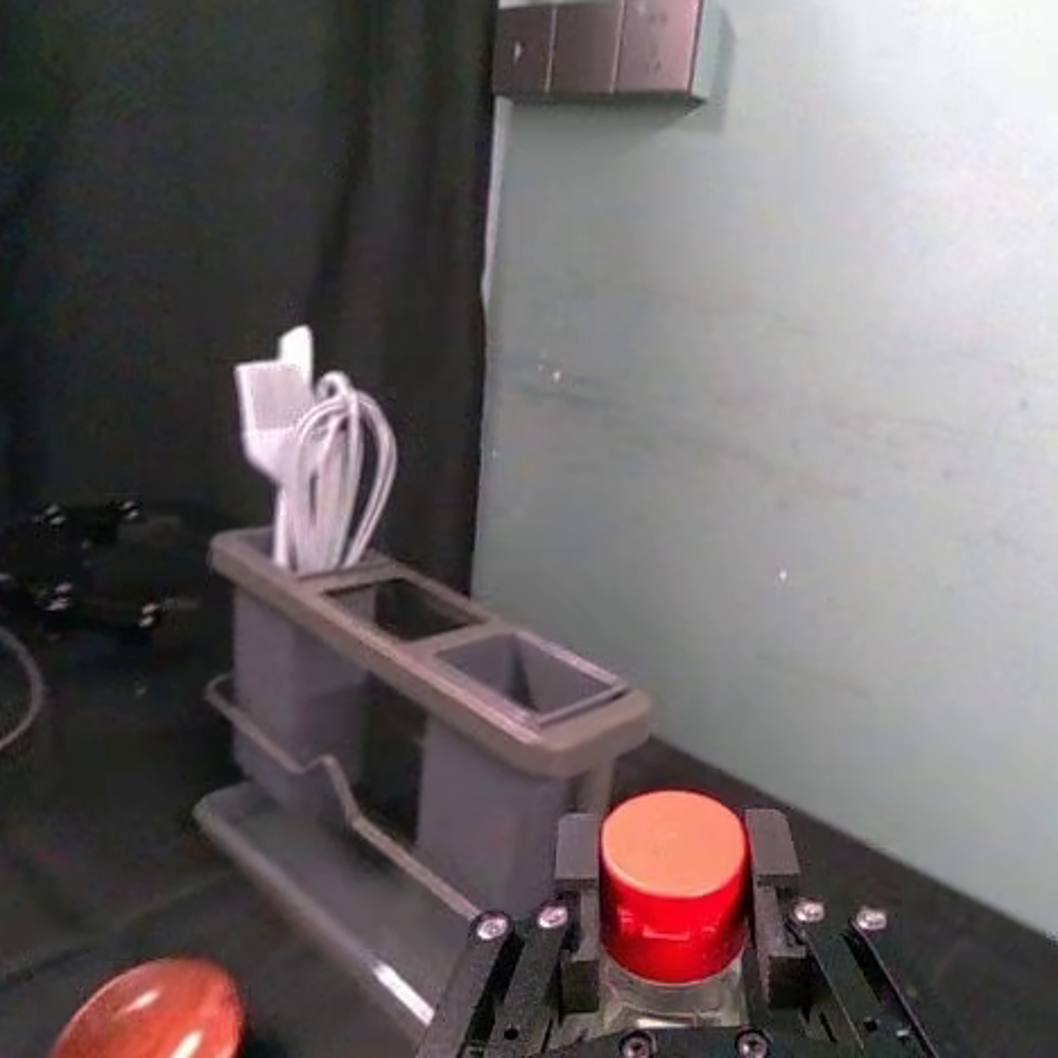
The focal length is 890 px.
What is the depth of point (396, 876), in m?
0.44
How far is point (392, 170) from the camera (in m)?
0.97
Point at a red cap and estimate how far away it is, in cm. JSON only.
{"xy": [674, 887], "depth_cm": 13.9}
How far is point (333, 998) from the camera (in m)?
0.38
